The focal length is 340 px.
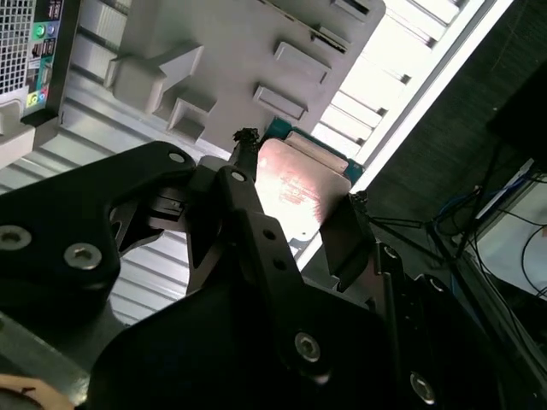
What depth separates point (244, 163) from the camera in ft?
0.41

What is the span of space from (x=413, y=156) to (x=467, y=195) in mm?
254

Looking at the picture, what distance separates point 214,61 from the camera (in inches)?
13.63

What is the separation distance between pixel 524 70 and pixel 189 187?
1389 millimetres

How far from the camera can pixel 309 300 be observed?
7.3 centimetres

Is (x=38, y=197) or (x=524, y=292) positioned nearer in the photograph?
(x=38, y=197)

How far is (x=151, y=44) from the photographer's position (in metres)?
0.34

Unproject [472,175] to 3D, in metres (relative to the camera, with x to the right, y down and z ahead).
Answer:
(0.778, -0.108, 1.307)

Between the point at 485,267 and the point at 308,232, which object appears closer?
the point at 308,232

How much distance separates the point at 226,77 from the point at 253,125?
0.192ft

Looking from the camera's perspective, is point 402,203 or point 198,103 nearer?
point 198,103

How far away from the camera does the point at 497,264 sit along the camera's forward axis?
53.12 inches

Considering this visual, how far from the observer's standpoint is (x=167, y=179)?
9.7 cm

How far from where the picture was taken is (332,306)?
83mm

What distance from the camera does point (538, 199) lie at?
1.18 meters

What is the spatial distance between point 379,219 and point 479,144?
457 mm

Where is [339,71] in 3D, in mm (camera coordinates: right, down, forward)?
(69, -135, 344)

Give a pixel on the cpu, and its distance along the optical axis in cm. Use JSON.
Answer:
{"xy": [299, 192], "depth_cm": 14.6}
